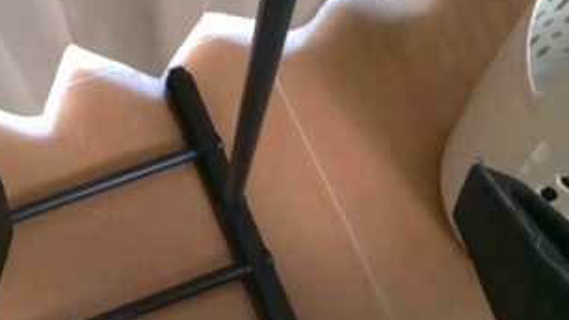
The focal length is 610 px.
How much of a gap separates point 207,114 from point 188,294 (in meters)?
0.251

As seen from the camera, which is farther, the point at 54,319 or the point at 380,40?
the point at 380,40

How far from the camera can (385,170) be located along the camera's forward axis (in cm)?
86.2

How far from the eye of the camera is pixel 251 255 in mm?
753

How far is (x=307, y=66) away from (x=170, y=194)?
0.940 ft

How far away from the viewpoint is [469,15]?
0.999 m

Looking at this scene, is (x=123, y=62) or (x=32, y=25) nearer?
(x=32, y=25)

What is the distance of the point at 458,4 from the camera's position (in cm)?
100.7

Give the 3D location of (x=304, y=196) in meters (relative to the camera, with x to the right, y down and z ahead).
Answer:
(0.024, 0.050, 0.831)

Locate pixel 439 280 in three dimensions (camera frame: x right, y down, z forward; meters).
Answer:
(0.196, 0.155, 0.803)

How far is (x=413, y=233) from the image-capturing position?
82.6 centimetres

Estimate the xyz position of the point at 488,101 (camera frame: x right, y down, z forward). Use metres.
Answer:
(0.207, -0.058, 0.676)

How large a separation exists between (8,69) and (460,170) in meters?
0.556

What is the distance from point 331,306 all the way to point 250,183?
0.196 meters

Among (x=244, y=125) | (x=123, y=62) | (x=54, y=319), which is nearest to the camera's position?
(x=244, y=125)

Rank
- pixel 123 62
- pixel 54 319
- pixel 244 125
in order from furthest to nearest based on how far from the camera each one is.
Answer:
pixel 123 62 → pixel 54 319 → pixel 244 125

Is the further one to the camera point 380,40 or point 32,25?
point 380,40

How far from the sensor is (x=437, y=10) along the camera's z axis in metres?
0.997

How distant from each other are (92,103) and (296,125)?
29.5 centimetres

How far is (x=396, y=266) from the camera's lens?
803 mm

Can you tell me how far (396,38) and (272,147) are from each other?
0.268 meters

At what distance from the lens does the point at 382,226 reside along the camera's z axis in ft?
2.708

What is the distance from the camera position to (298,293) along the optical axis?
771 mm
